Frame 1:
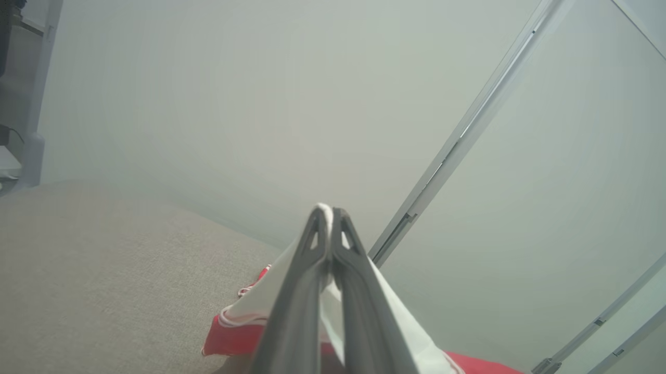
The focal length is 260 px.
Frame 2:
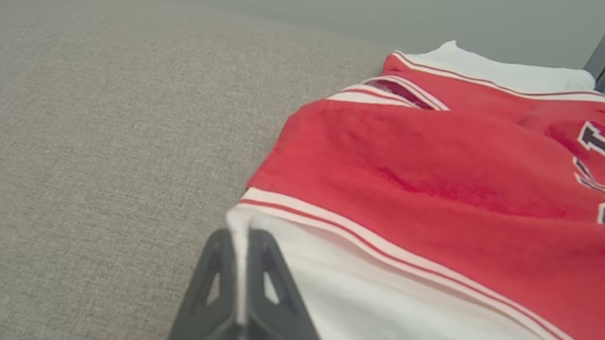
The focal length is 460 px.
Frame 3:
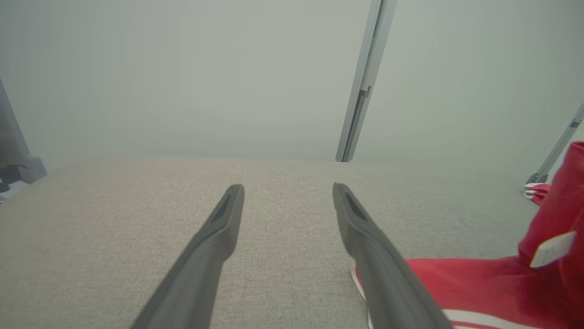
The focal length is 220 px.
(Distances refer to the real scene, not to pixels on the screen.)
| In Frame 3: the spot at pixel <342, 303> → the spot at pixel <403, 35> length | 29.4 in |
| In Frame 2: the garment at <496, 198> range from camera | 7.8 in |
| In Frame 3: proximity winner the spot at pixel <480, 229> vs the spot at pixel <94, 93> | The spot at pixel <480, 229> |
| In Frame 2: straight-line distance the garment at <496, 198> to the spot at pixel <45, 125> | 8.5 in |
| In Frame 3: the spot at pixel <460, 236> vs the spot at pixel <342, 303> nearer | The spot at pixel <342, 303> |
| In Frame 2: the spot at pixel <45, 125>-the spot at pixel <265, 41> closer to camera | The spot at pixel <45, 125> |
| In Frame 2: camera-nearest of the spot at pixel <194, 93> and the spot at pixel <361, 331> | The spot at pixel <361, 331> |
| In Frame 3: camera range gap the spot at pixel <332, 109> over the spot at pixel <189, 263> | 25.8 in |
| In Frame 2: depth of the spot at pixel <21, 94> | 9.8 in |
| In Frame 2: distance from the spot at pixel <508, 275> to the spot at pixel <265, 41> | 10.0 in |
